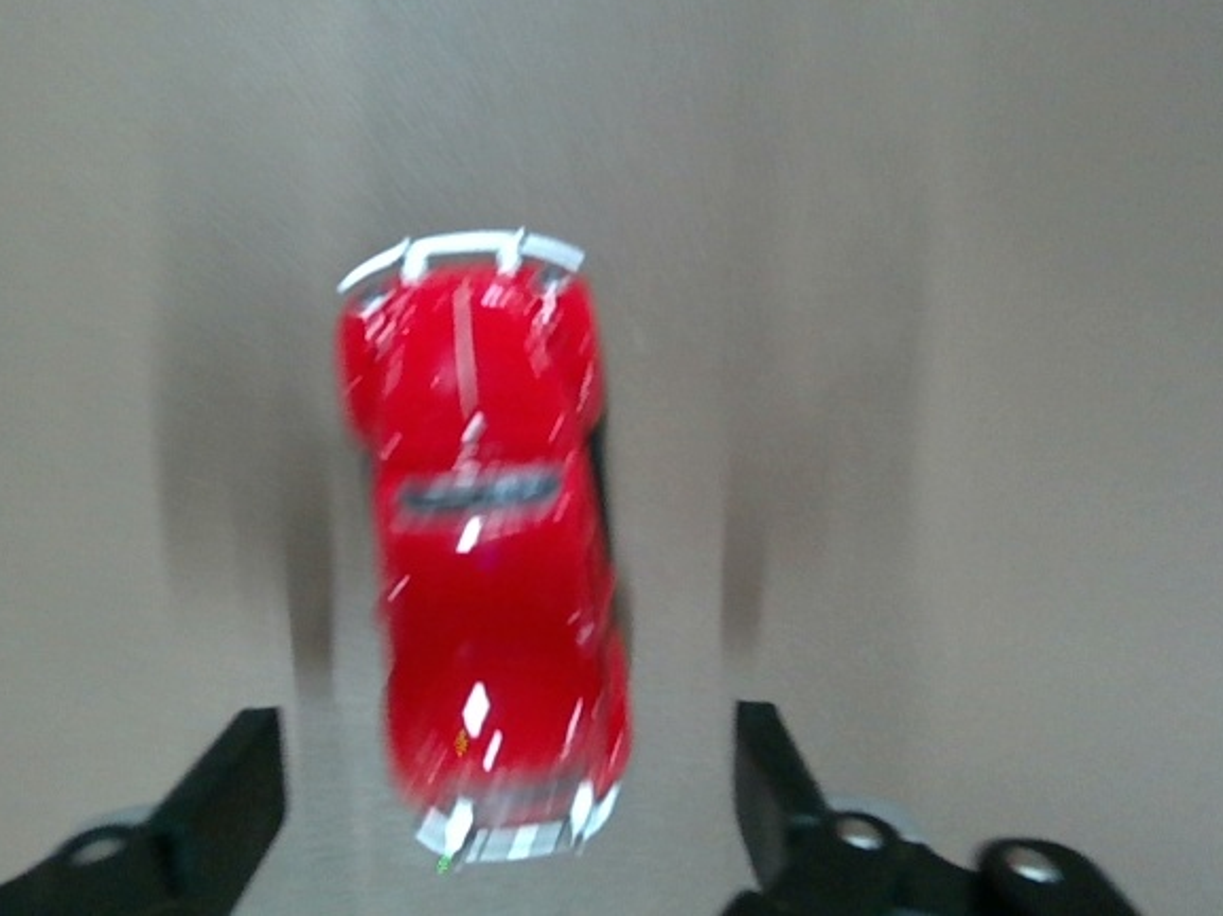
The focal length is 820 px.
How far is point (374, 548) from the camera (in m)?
0.164
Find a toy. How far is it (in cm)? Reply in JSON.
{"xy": [469, 348], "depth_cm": 13.8}
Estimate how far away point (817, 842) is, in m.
0.105
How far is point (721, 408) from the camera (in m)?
0.165
